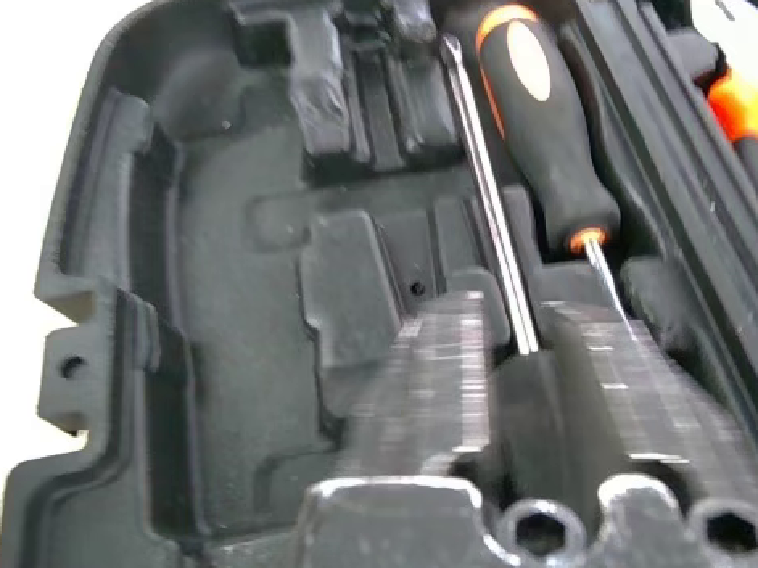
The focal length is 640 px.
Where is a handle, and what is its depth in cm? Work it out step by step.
Location: (530, 84)
Edges: (506, 140), (584, 114)
Span in pixels = √((584 - 506)² + (140 - 114)²) = 82 px
Physical span ≈ 2.1 cm
Distance = focal length · physical span / span in pixels = 640 · 2.1 / 82 = 16.4 cm
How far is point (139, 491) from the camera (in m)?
0.116
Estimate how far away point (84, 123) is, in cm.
15.7
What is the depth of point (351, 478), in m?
0.066
